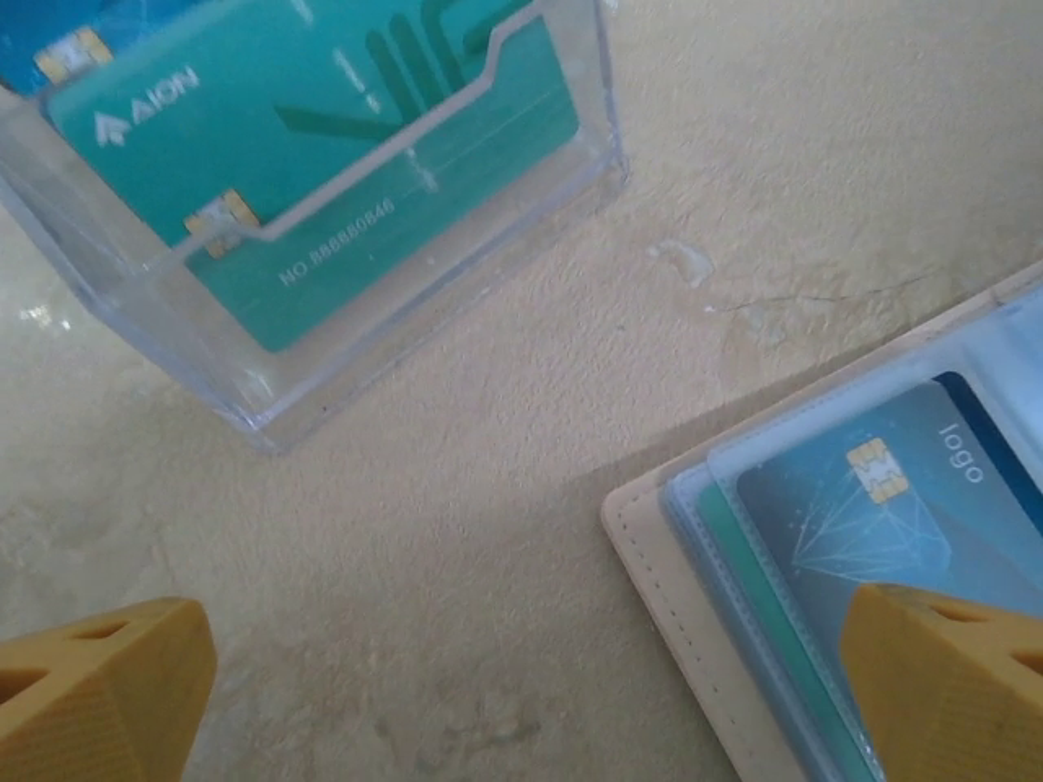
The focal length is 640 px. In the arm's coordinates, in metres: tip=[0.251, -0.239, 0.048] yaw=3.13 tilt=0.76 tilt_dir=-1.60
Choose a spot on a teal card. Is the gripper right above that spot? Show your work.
Teal card: pixel (326, 147)
Going straight down, the gripper lands at: (517, 610)
Offset right in the image ≈ -0.036 m
Offset up in the image ≈ 0.083 m
Image right, in the arm's axes = (cos(yaw), sin(yaw)) = (cos(3.13), sin(3.13)) = (-1.000, 0.012)
Image up, in the arm's axes = (-sin(yaw), cos(yaw)) = (-0.012, -1.000)
Move = offset right · image right + offset up · image up = -0.036 · (-1.000, 0.012) + 0.083 · (-0.012, -1.000) = (0.035, -0.083) m
New position = tip + move = (0.251, -0.239) + (0.035, -0.083) = (0.286, -0.322) m
Length of the move = √(0.035² + (-0.083)²) = 0.090 m
Lined up (within 0.02 m)? 0.090 ≥ 0.02, so no
